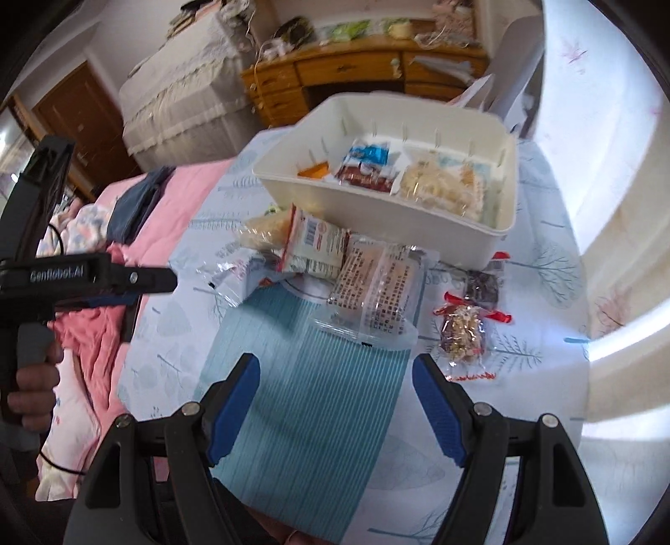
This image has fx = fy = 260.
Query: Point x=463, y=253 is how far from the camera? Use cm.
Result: Somewhere near 23.0 centimetres.
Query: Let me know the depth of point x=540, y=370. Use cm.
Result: About 19.4 centimetres.
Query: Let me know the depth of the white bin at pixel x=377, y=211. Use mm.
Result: 246 millimetres.
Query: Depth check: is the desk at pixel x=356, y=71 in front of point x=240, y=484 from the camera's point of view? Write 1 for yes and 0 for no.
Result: 0
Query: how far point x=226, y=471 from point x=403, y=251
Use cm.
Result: About 31.4 centimetres.
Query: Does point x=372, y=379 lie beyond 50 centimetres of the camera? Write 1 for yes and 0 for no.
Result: 0
